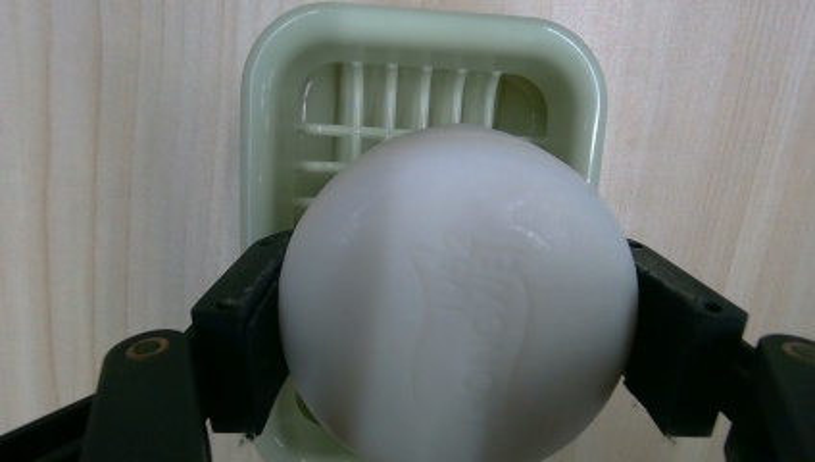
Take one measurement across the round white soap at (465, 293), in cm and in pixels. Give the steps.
Physical span ≈ 6.2 cm
Edges: (281, 293), (635, 293)
Span in the image = 635 - 281 = 354 px
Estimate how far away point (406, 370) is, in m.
0.069
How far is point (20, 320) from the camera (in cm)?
13.3
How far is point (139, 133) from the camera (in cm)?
12.3
